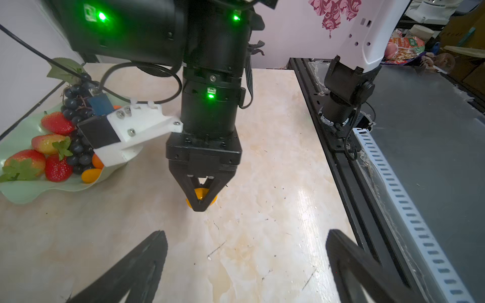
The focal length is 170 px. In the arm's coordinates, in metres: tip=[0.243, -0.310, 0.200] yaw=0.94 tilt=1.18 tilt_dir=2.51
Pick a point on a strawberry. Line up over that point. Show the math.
Strawberry: pixel (54, 122)
Where the gripper would land: (243, 276)
Error right in the image ≈ -0.344 m
Error up in the image ≈ 0.211 m
Image right, in the arm's axes = (cos(yaw), sin(yaw)) = (cos(0.94), sin(0.94)) = (0.590, 0.808)
Image up, in the arm's axes = (-sin(yaw), cos(yaw)) = (-0.808, 0.590)
Move = error right * image right + error up * image up = -0.344 * (0.590, 0.808) + 0.211 * (-0.808, 0.590) = (-0.373, -0.153) m
New position = tip + move = (0.243, -0.310) + (-0.373, -0.153) = (-0.130, -0.463) m
Distance to move = sqrt((-0.373)^2 + (-0.153)^2) = 0.403 m
Lined up before moving (within 0.02 m)? 0.403 >= 0.02, so no
